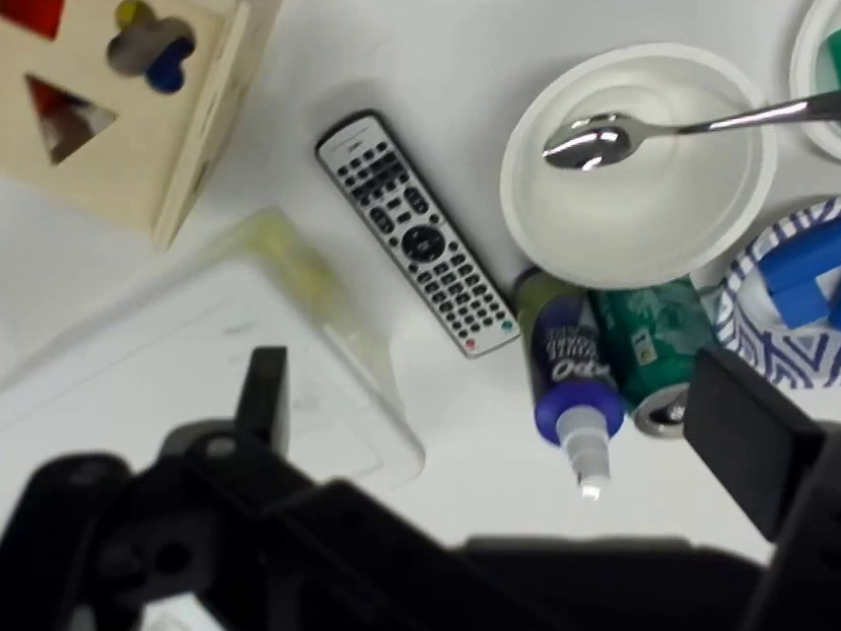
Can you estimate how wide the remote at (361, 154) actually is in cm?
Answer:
4.9 cm
